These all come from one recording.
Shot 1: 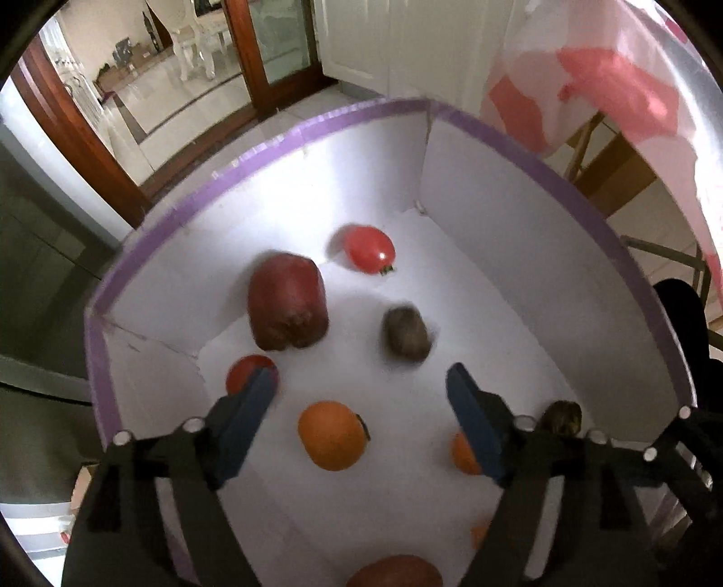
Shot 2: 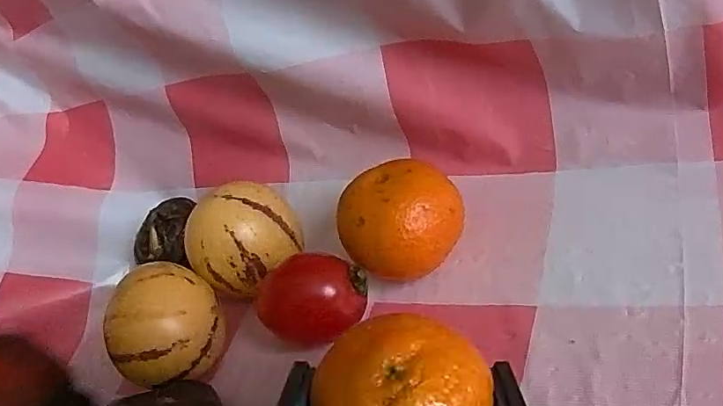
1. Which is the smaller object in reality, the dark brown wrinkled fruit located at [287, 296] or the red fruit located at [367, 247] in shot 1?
The red fruit
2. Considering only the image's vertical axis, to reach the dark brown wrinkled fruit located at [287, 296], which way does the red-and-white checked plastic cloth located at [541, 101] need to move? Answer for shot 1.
Down
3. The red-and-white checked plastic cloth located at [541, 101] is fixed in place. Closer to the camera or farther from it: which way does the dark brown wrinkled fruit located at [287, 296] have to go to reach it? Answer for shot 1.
Closer
